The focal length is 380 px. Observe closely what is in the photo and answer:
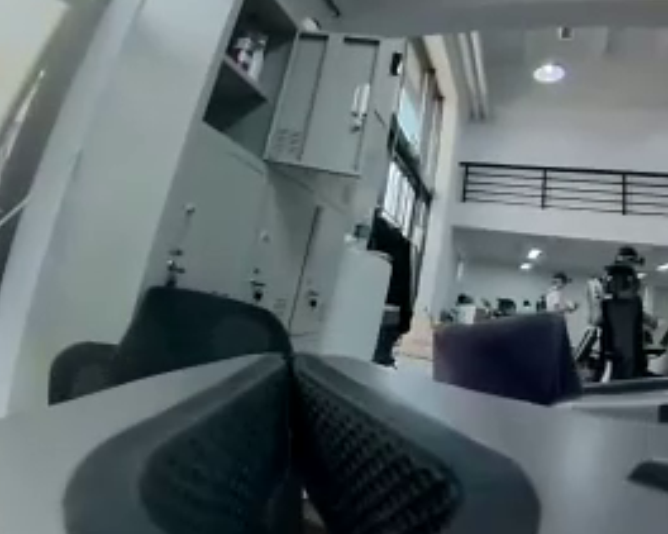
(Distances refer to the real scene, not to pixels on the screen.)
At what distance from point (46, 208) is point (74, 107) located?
334mm

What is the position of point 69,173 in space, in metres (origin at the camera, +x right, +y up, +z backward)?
(-0.727, 0.229, -0.889)

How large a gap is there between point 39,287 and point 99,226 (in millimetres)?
300

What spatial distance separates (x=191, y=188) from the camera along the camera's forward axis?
76.1 centimetres

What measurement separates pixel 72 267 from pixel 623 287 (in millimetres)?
2534

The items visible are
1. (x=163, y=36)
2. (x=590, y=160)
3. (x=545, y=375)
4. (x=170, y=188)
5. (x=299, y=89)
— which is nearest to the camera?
(x=545, y=375)

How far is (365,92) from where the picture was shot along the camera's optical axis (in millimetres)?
981

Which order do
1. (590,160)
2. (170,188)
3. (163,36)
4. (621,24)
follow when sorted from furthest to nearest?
(590,160), (621,24), (163,36), (170,188)

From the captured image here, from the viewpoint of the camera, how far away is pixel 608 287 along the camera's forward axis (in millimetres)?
2120

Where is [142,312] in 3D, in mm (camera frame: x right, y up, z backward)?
(-332, -91, -639)

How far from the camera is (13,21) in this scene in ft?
2.784

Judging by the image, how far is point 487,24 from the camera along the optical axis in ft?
6.151

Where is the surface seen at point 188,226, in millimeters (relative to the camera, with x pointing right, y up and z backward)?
(-310, 79, -782)

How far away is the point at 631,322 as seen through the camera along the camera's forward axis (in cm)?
183.6

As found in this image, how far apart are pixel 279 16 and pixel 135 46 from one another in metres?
0.433

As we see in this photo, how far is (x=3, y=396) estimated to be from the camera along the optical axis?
0.886 metres

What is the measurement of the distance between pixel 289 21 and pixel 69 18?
0.829 meters

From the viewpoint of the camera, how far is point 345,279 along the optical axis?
5.294ft

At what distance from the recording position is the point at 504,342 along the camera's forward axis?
0.639 feet

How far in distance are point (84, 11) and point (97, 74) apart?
359mm

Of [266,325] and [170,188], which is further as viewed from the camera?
[266,325]

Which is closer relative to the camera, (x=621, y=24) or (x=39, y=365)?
(x=39, y=365)

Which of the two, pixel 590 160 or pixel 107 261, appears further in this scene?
pixel 590 160
